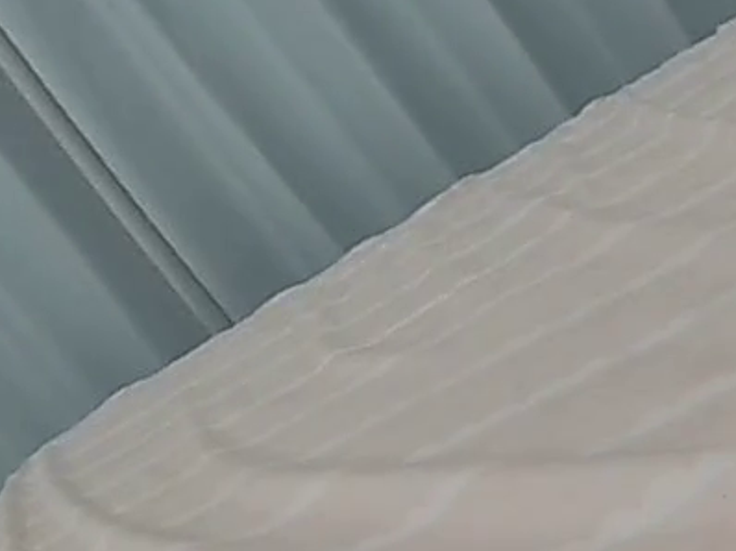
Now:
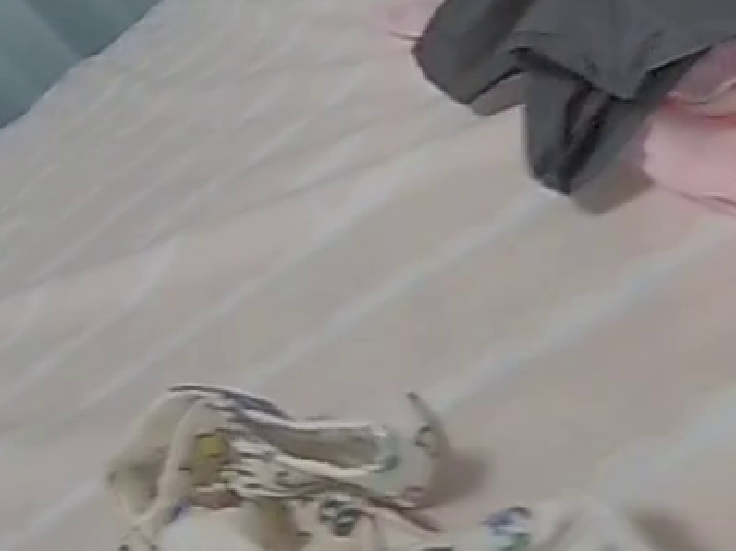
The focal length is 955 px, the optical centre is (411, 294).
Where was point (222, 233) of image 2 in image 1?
out of view
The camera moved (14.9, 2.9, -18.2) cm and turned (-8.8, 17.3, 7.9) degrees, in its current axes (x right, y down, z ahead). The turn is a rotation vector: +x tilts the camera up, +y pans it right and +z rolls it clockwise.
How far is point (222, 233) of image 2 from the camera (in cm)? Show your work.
In image 1: out of view, so can't triangulate
Depth by eye: about 54.1 cm
